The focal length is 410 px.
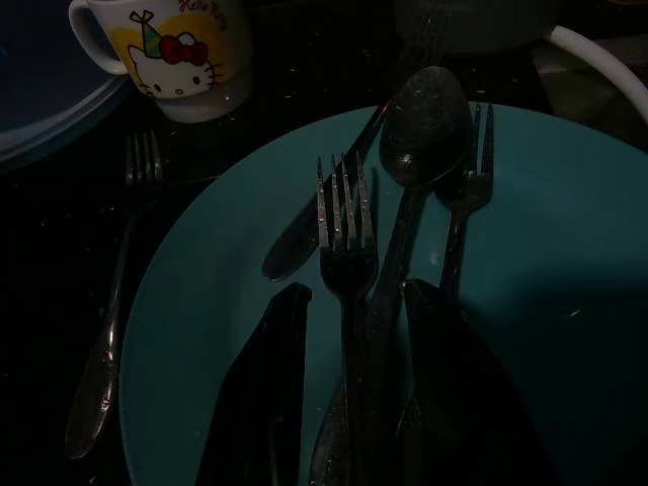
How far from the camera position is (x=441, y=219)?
0.18 m

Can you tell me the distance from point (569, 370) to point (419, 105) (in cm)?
12.8

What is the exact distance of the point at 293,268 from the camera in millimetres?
177

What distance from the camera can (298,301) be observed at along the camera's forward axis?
3.87 inches

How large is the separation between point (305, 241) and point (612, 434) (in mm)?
125

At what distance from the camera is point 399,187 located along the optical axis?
7.55 inches

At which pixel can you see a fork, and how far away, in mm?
[346, 244], 172 mm

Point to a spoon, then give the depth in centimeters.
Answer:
[422,127], 19.0 centimeters

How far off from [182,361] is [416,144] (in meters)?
0.13

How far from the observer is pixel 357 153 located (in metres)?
0.19

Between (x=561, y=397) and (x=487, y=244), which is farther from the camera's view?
(x=487, y=244)

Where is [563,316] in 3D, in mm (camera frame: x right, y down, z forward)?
(82, 27, 144)

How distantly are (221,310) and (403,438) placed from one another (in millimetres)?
83

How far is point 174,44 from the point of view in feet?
0.75

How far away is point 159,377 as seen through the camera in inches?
5.65

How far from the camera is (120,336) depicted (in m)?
0.18

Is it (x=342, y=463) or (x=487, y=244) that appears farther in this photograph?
(x=487, y=244)

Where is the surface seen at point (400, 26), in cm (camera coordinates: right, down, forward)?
(4.9, -14.5, 28.5)

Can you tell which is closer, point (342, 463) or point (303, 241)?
point (342, 463)
